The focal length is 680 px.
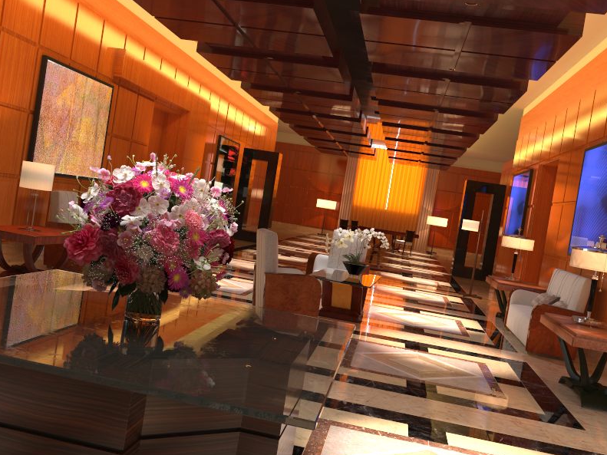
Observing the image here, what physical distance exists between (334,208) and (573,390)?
22651 millimetres

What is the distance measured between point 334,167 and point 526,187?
16.7 m

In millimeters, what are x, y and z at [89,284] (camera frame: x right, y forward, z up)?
(-803, 2525, -213)

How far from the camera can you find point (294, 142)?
29.9 m

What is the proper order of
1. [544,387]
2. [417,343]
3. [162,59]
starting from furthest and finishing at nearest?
[162,59], [417,343], [544,387]

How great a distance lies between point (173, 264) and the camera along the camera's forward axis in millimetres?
2488

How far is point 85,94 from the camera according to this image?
9.31m

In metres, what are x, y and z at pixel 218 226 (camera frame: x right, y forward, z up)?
(-0.36, 2.86, 0.00)

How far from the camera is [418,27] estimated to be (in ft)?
23.3

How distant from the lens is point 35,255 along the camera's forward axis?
7.71 metres

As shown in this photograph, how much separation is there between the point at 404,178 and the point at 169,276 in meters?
27.2

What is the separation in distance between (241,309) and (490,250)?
1512 cm

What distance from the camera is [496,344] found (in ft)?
26.4

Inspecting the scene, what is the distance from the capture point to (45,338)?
6.97 ft

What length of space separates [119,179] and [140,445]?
1014 mm

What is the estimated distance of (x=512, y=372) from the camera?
258 inches

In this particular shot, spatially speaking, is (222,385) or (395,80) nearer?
(222,385)

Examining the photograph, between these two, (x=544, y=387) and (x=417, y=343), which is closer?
(x=544, y=387)

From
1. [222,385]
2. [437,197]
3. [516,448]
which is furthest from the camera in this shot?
[437,197]

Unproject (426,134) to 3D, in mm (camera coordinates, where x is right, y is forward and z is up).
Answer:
(2859, 15945, 2168)

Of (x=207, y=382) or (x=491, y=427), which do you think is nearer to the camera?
(x=207, y=382)

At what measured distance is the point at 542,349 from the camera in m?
7.61

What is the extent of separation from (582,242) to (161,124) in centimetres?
827
